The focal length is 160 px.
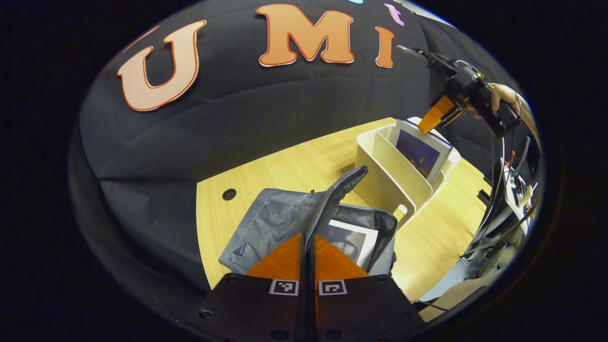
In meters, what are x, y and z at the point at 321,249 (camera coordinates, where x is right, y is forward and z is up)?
(0.014, 0.110, -0.069)

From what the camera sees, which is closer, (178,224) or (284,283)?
(284,283)

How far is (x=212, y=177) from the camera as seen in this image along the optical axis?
2.041ft

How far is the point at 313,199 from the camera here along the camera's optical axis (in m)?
0.45

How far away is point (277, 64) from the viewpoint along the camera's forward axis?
0.40 m

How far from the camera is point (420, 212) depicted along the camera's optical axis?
39.7 centimetres

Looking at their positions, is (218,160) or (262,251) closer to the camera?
(262,251)

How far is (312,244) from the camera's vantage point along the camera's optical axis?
4.56 inches

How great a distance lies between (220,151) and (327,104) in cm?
49.1

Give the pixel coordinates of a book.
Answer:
[351,242]

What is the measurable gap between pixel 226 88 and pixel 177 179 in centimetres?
45.4

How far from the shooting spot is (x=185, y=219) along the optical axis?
1.846 feet

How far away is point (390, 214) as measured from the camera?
1.122 feet

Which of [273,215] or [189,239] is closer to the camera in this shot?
[273,215]

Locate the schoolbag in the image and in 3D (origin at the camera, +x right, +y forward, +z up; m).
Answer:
(284, 220), at (-0.051, 0.401, -0.149)

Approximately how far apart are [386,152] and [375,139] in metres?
0.06

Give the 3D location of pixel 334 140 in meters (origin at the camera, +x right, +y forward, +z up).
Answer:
(0.148, 0.732, 0.168)

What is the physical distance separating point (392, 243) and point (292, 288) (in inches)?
12.96

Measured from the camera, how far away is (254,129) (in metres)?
0.55
